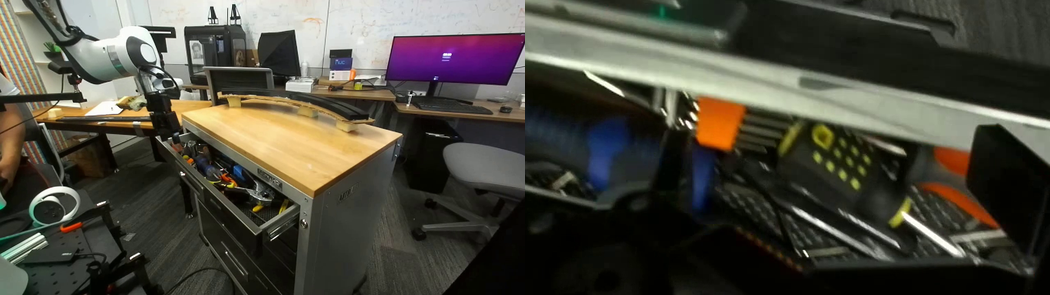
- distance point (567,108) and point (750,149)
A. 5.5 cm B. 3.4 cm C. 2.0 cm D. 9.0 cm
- D
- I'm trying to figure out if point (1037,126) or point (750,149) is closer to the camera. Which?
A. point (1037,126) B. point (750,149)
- A
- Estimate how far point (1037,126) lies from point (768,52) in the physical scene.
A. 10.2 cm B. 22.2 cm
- A
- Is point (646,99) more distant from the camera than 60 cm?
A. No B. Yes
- A
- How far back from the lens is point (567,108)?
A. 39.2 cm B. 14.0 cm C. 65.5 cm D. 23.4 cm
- D
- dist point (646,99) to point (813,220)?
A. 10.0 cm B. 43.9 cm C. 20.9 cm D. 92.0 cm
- A
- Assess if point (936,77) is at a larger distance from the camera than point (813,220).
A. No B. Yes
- A
